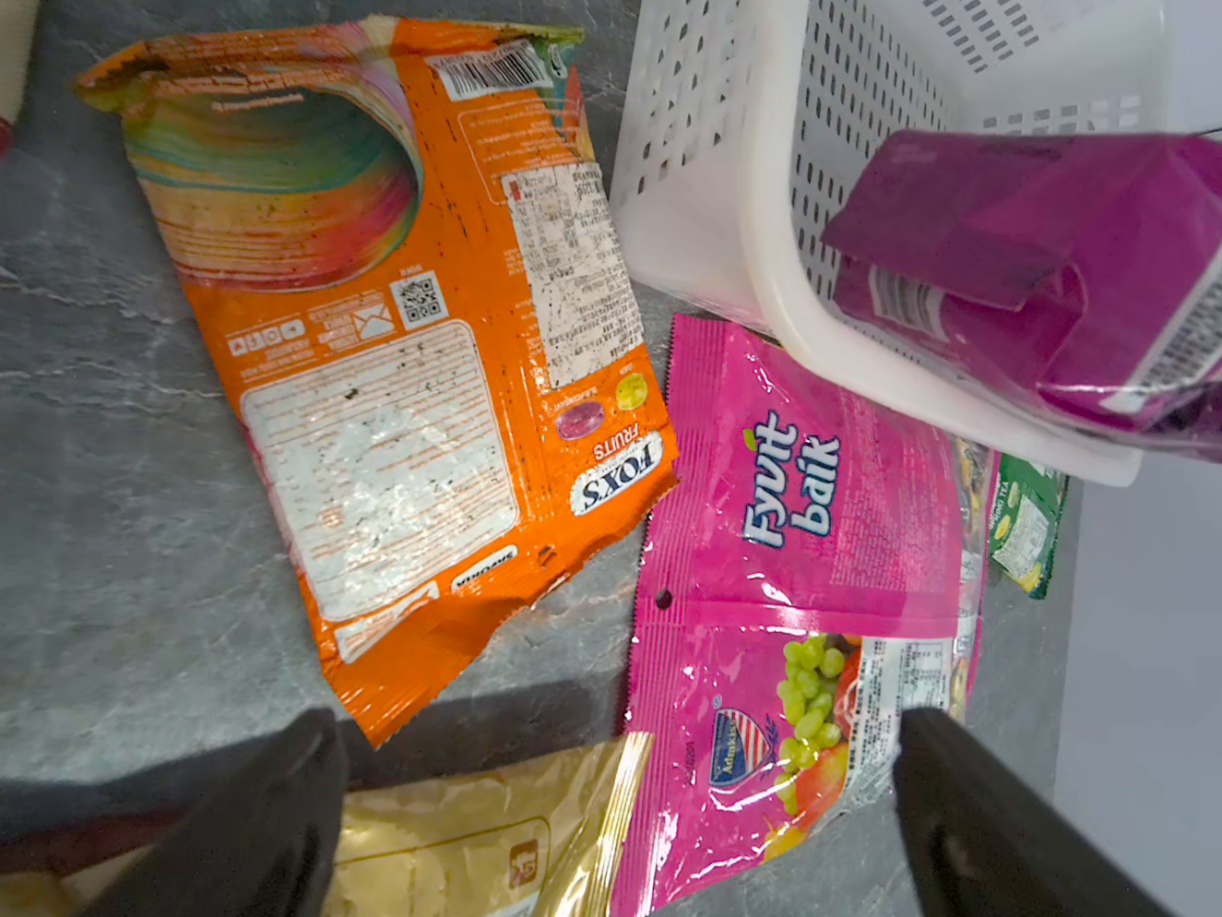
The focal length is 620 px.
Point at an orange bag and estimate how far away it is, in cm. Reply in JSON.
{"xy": [367, 172], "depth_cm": 15.1}
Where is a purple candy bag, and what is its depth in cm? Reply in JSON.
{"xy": [1105, 271], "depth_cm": 16.6}
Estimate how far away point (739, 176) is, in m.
0.136
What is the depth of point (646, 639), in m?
0.245
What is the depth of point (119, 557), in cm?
14.6
